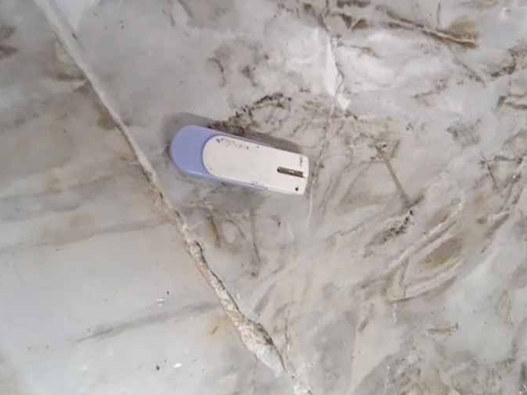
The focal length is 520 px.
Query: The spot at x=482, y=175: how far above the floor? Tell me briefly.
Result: It's 0.0cm up.
